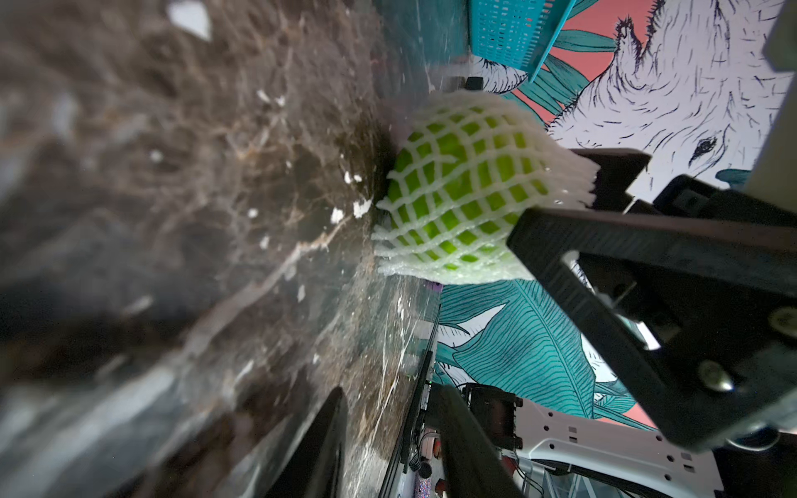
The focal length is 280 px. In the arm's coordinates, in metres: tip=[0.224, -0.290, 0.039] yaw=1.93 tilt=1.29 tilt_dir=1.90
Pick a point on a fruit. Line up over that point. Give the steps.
Fruit: pixel (465, 194)
Where the gripper would land: (322, 380)
Offset right in the image ≈ 0.046 m
Offset up in the image ≈ 0.054 m
Image right, in the arm's axes = (cos(yaw), sin(yaw)) = (cos(1.93), sin(1.93)) = (-0.352, 0.936)
Image up, in the arm's axes = (-sin(yaw), cos(yaw)) = (-0.936, -0.352)
Move = offset right × image right + offset up × image up = 0.046 × (-0.352, 0.936) + 0.054 × (-0.936, -0.352) = (-0.067, 0.024) m
New position = tip + move = (0.224, -0.290) + (-0.067, 0.024) = (0.157, -0.266) m
Length of the move = √((-0.067)² + 0.024²) = 0.071 m
Lined up before the move (within 0.02 m)? 0.071 ≥ 0.02, so no
